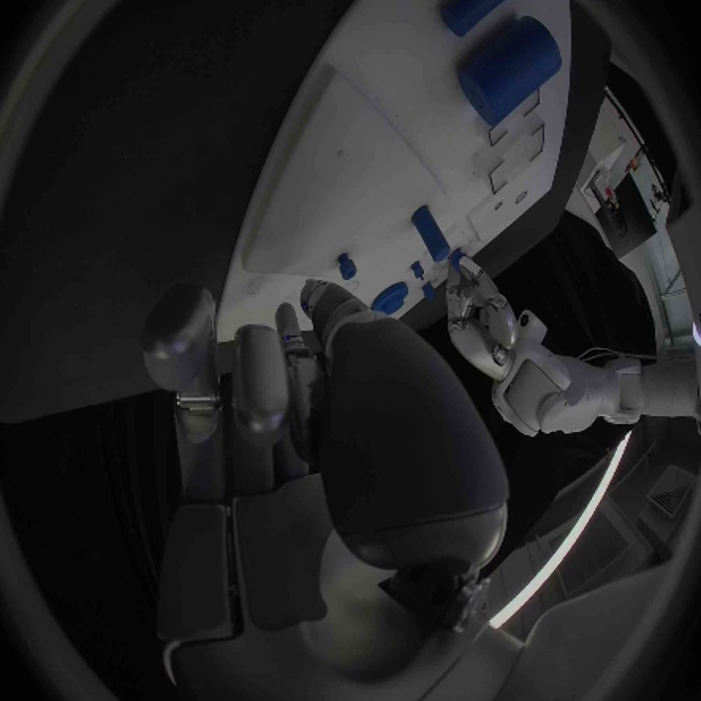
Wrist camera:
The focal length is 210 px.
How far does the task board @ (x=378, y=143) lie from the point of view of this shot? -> Approximately 9.1 centimeters.
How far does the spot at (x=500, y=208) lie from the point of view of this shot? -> Approximately 22.3 centimeters.
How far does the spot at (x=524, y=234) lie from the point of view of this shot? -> Approximately 39.2 centimeters.
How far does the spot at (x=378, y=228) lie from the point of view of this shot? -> Approximately 15.5 centimeters.
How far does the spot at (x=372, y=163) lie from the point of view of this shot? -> Approximately 10.1 centimeters.
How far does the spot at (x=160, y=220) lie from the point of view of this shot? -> Approximately 8.0 centimeters.
